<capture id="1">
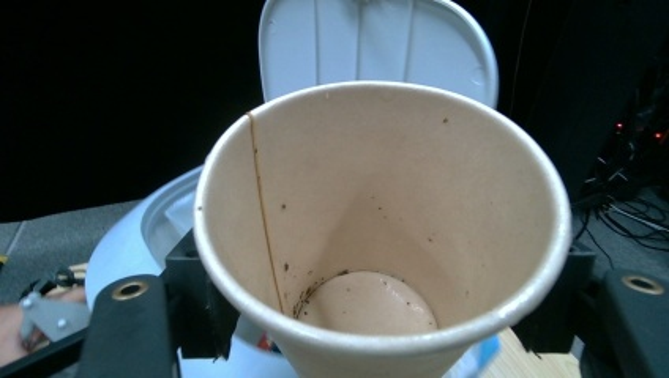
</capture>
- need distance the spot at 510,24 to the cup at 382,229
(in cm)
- roughly 133.7 centimeters
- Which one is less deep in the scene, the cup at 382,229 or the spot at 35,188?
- the cup at 382,229
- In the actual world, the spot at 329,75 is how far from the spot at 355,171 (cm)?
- roughly 13.5 centimeters
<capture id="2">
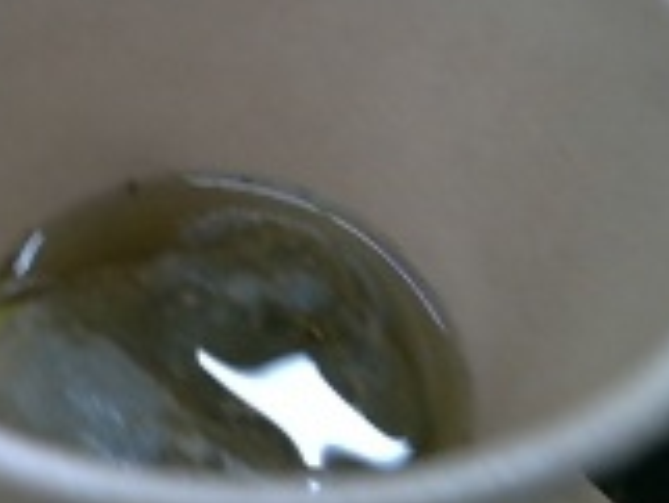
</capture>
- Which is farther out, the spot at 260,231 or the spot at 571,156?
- the spot at 260,231
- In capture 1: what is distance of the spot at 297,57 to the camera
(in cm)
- roughly 23.0 centimeters
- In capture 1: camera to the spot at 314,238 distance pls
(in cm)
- roughly 12.0 centimeters
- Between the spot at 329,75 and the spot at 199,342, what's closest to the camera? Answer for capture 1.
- the spot at 199,342
